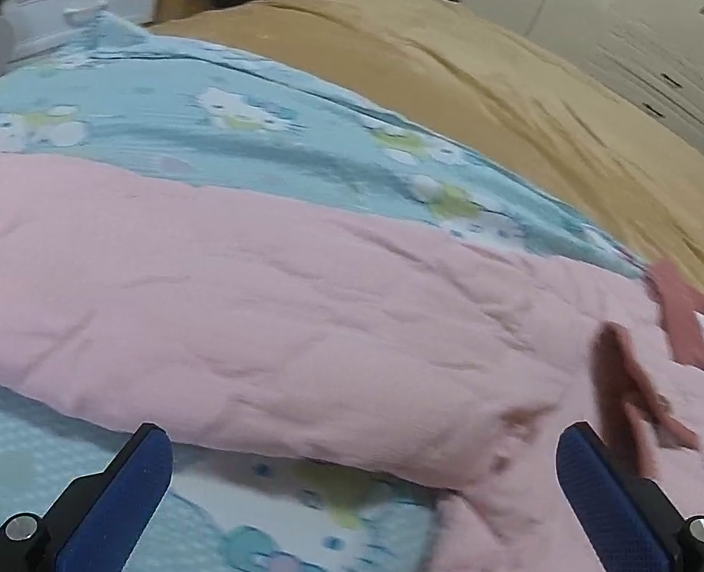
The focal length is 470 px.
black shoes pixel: no black shoes visible
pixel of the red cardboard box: no red cardboard box in this image
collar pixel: (x=686, y=321)
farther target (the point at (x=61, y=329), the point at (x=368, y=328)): point at (x=368, y=328)
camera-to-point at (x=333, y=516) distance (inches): 7.7
